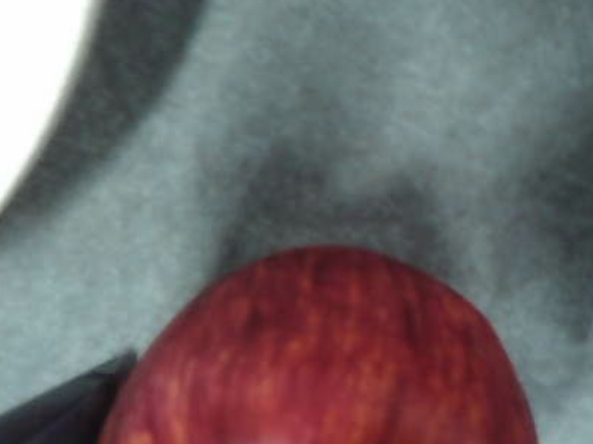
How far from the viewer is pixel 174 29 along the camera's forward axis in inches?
5.69

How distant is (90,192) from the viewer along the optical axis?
15.5cm

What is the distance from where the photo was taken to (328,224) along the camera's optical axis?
0.15 meters

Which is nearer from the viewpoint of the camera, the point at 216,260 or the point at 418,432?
the point at 418,432

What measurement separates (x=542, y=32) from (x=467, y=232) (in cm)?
4.4

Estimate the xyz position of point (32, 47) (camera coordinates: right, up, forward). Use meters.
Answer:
(-0.048, 0.032, 0.131)

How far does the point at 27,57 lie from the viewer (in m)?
0.13

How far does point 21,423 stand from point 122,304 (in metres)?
0.06

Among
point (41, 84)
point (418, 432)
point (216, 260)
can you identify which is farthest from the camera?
point (216, 260)

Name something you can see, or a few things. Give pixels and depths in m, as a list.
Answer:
- apple (321, 422): 0.081 m

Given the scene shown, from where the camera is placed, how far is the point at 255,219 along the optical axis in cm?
15.0

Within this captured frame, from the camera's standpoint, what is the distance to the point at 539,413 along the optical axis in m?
0.15

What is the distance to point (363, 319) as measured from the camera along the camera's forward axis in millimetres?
91

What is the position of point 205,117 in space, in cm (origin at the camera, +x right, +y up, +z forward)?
(-1.9, 2.2, 14.7)

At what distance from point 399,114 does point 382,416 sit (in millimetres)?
75

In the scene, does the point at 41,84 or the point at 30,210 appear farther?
the point at 30,210

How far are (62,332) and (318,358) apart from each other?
0.314 ft

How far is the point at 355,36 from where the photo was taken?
5.45 inches
